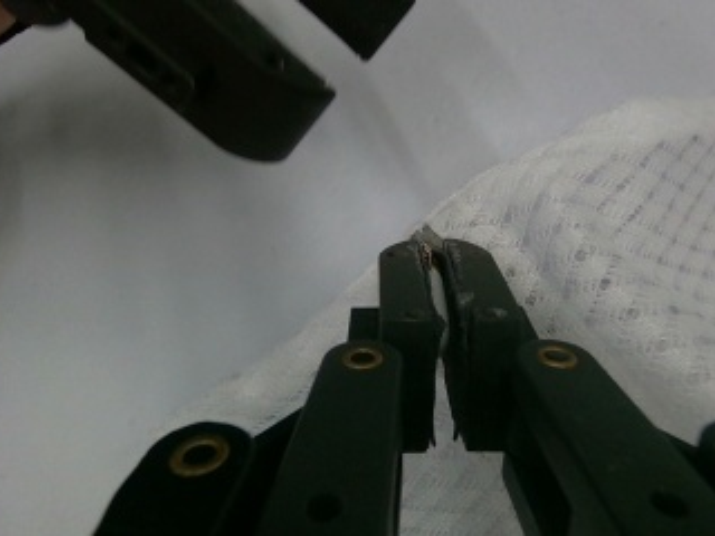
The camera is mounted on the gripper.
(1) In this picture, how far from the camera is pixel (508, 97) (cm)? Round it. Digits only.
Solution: 15
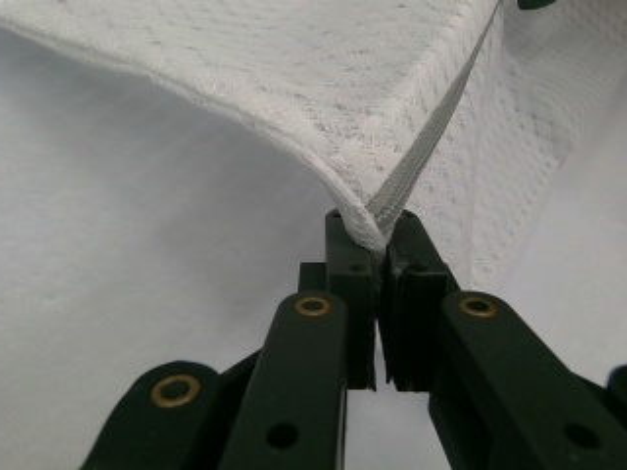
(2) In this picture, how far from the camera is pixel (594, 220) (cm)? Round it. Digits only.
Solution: 17
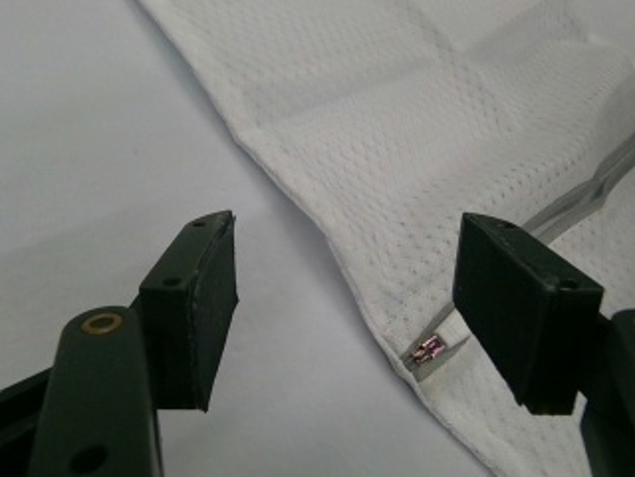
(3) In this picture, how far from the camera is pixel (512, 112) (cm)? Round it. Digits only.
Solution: 24
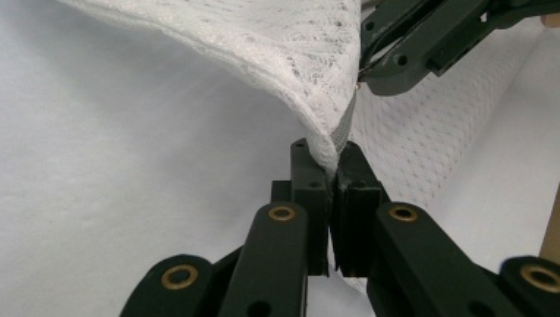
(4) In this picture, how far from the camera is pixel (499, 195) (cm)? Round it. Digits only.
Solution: 16
